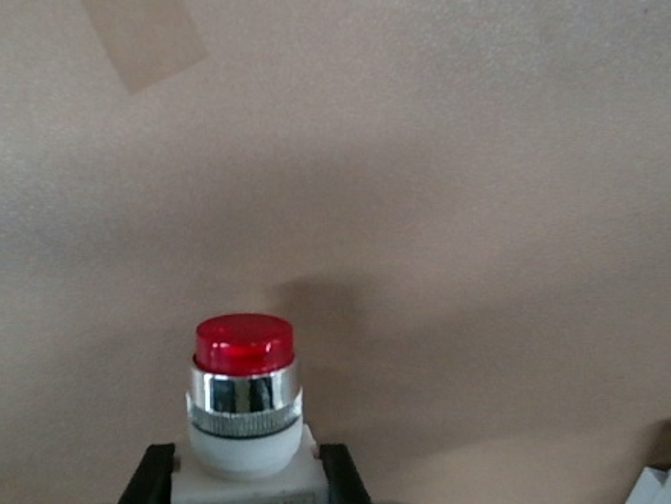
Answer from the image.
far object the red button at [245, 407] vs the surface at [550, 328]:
The surface at [550, 328]
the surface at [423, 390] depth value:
17.0 cm
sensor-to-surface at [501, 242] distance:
16.0 cm
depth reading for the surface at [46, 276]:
16.0 cm
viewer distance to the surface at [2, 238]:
15.7 cm
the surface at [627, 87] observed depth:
15.0 cm
